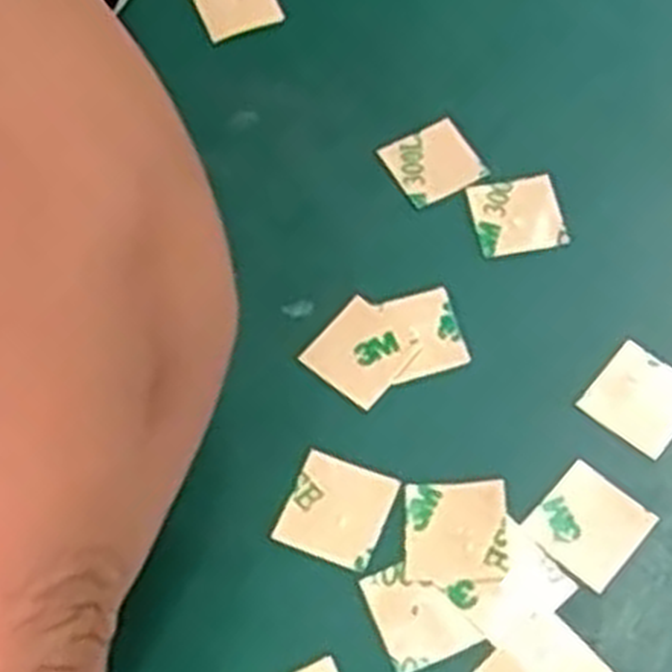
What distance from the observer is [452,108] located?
0.672ft

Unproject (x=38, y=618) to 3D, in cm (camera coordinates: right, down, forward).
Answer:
(-2.8, 2.6, 10.6)

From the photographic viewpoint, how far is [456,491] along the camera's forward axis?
16.8 centimetres

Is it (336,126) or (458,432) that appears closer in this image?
(458,432)

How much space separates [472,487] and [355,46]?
0.310 feet

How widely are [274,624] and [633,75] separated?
0.396ft

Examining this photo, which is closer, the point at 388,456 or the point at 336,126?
the point at 388,456

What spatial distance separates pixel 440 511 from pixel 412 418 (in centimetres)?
1.7

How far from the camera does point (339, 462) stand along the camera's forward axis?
0.17m

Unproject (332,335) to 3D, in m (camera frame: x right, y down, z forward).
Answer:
(-0.001, 0.000, 0.183)

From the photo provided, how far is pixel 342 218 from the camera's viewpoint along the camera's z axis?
0.20 m

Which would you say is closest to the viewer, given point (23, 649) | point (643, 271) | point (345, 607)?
point (23, 649)

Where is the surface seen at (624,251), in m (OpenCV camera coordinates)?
(0.050, -0.015, 0.188)

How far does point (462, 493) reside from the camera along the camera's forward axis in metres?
0.17

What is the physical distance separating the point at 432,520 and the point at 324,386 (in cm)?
2.9

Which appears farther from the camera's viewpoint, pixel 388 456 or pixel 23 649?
pixel 388 456

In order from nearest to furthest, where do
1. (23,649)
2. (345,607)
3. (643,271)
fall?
1. (23,649)
2. (345,607)
3. (643,271)

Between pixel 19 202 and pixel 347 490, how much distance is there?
7.7 centimetres

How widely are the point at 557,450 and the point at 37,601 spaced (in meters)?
0.09

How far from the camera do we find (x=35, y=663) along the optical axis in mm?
106

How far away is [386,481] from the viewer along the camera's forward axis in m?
0.17

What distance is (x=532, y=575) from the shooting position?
16.2 cm

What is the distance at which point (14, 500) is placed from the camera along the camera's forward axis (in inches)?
4.22
